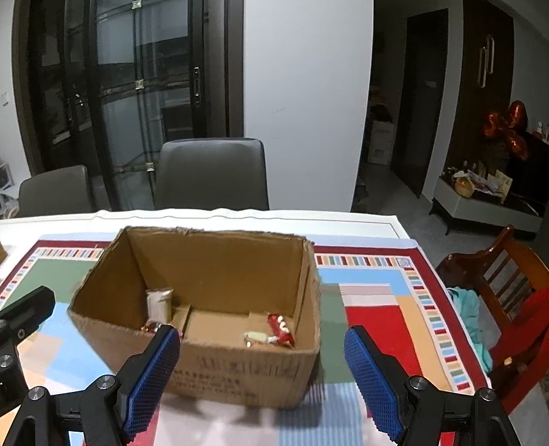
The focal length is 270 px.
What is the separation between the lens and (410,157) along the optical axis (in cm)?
282.9

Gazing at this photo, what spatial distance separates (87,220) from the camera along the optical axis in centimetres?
61.5

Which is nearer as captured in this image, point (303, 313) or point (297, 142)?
point (303, 313)

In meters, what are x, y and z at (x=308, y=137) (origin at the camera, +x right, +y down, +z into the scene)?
(0.169, -0.427, 1.282)

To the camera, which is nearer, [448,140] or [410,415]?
[410,415]

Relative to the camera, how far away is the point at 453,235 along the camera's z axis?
6.549 feet

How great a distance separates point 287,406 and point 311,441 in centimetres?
5.3

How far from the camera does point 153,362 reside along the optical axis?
3.13 inches

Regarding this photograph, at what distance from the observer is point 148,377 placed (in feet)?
0.24

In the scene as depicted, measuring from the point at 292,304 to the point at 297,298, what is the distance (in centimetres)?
1.7

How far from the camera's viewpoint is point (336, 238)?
572 mm

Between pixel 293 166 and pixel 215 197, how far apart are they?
60.6 cm

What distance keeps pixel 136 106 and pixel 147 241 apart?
1343 mm

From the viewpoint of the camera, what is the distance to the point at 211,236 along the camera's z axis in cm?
30.4

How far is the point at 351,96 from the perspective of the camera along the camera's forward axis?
3.810ft

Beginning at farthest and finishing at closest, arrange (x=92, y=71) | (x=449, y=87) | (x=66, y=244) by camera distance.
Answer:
(x=449, y=87)
(x=92, y=71)
(x=66, y=244)

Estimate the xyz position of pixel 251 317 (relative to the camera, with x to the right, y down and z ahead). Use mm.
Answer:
(-33, 134, 363)

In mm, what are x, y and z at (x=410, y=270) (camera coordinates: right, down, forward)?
(280, 89, 489)

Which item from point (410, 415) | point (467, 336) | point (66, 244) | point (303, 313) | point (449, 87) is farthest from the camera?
point (449, 87)

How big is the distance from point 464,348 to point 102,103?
187.2cm

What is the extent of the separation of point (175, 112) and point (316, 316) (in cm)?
143.2

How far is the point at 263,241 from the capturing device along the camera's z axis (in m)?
0.30

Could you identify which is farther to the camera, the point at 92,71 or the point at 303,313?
the point at 92,71
